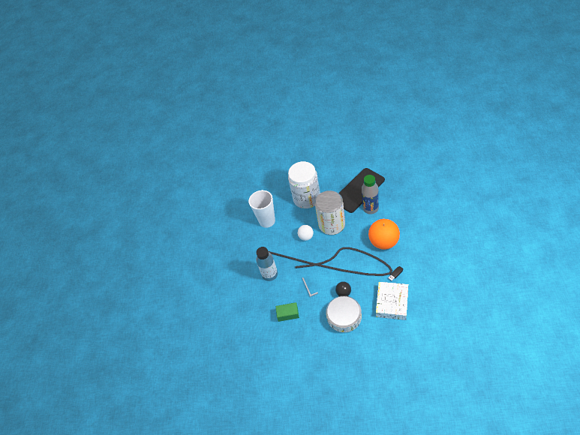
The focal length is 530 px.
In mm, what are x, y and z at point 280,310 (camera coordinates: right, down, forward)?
(-24, 229, 1313)

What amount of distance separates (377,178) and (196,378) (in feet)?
2.44

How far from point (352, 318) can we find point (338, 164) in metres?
0.52

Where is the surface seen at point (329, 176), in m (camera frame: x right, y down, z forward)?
(0.118, -0.122, 1.578)

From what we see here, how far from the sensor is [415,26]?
1940 millimetres

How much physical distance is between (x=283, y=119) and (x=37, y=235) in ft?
2.78

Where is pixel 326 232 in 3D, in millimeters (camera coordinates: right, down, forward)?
(100, 42, 1446)

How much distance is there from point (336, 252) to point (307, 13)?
44.39 inches

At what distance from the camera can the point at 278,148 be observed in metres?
1.68

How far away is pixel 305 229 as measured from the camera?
142.7 centimetres

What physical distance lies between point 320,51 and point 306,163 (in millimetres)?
666

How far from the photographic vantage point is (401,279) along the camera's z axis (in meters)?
1.34

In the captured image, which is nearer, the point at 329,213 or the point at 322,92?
the point at 329,213

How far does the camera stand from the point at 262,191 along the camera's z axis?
1.45 m

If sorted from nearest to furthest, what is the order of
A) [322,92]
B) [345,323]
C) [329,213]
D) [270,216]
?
[345,323], [329,213], [270,216], [322,92]

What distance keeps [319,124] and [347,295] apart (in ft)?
2.09

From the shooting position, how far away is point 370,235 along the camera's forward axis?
1.37 meters

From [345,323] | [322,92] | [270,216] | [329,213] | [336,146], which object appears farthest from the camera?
[322,92]

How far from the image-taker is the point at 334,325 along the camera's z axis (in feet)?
4.14

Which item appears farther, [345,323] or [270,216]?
[270,216]

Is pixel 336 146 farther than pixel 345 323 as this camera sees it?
Yes

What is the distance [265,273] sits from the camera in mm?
1365

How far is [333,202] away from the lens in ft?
4.53
